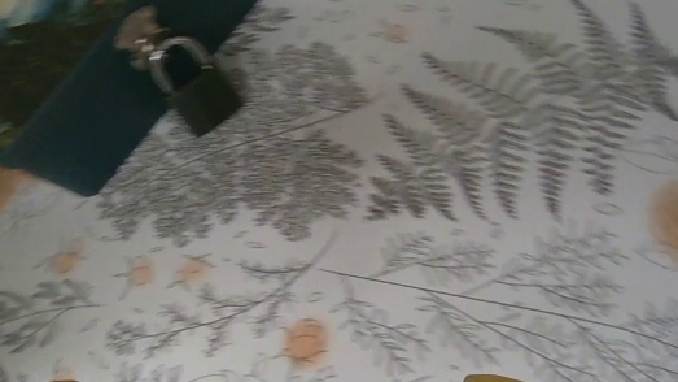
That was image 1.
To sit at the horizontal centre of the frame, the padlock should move right.
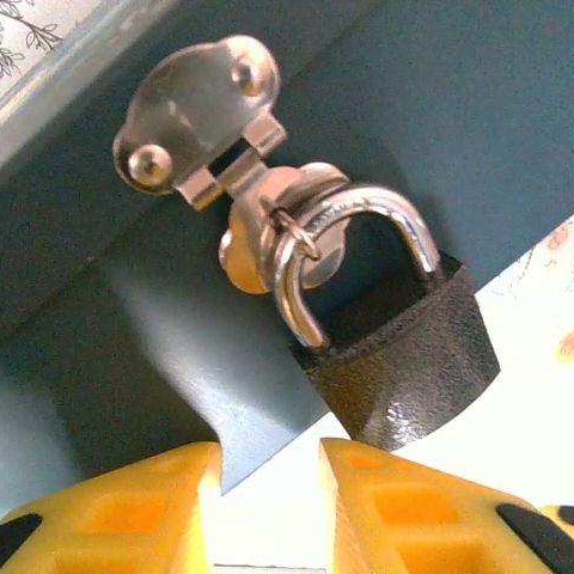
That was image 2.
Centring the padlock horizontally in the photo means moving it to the left.
